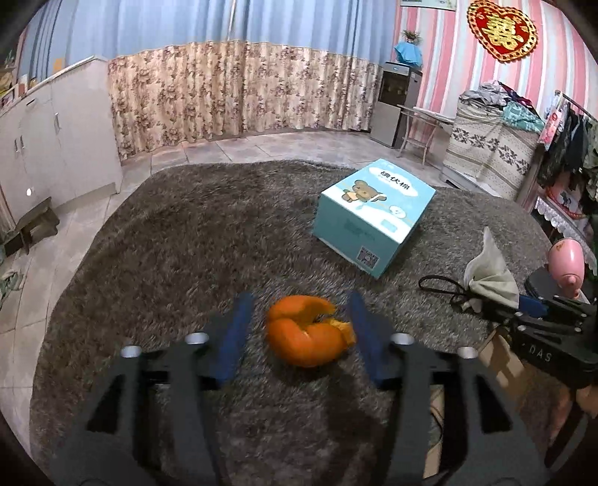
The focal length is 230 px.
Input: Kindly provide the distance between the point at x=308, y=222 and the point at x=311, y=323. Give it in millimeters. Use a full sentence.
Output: Taking depth into account, the point at x=308, y=222 and the point at x=311, y=323 are 110 mm apart.
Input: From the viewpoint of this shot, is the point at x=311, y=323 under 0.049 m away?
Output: no
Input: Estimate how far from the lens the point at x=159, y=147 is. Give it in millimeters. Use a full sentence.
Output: Relative to the camera, the point at x=159, y=147 sits at a depth of 1649 mm.
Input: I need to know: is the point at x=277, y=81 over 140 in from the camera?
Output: no
